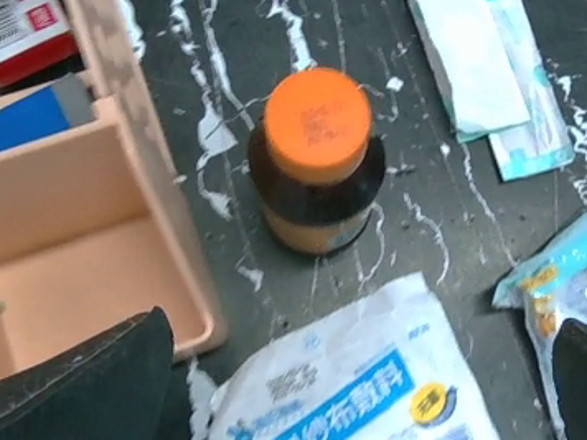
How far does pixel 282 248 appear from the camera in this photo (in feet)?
0.876

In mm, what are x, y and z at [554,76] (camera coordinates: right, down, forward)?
(116, -64, 279)

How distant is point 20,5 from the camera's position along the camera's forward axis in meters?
0.271

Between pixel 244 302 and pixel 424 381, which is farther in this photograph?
pixel 244 302

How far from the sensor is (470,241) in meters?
0.264

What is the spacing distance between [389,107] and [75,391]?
20.3 cm

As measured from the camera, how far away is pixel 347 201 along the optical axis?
198 millimetres

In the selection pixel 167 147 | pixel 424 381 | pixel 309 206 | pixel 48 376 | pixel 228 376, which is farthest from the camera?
pixel 167 147

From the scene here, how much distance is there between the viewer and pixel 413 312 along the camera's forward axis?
0.784 ft

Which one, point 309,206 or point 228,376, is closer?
point 309,206

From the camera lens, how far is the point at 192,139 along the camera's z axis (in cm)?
27.9

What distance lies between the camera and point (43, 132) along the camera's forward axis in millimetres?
251

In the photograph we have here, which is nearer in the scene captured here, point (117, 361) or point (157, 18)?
point (117, 361)

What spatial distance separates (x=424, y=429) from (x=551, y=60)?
0.170 meters

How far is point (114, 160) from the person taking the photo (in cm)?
20.9

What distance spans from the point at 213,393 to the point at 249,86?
128mm

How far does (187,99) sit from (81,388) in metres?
0.192

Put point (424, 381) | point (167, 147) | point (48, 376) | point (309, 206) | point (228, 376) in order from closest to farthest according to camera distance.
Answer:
point (48, 376), point (309, 206), point (424, 381), point (228, 376), point (167, 147)

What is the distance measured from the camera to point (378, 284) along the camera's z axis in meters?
0.262

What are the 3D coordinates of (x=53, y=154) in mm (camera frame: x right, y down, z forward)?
(-67, -18, 193)

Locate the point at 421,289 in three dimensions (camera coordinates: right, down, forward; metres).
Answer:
(0.049, 0.027, 0.243)

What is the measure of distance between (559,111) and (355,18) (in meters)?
0.099

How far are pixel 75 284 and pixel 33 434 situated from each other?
0.176 m
